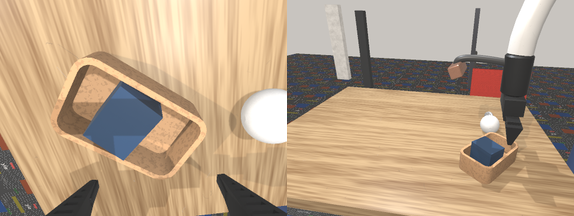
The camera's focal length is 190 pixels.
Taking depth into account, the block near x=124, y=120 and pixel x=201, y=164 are 0.131 m apart.
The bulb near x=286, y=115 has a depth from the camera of 0.151 m.
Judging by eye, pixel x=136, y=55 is 0.184 m from the camera.
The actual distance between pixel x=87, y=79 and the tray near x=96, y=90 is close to 0.013 m.
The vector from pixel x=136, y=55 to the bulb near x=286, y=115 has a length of 0.139 m.
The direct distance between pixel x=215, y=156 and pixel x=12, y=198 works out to 1.534 m.
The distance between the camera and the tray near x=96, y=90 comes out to 0.195 m.
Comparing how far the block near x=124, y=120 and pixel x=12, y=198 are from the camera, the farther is pixel x=12, y=198.
